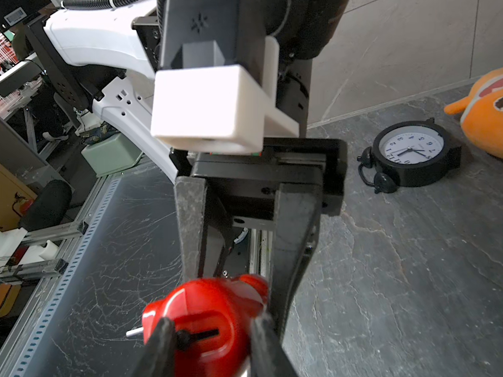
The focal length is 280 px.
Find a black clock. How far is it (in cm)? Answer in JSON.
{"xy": [414, 152], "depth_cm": 44.3}
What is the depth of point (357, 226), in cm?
44.3
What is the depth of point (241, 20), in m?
0.087
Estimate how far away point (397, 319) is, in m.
0.344
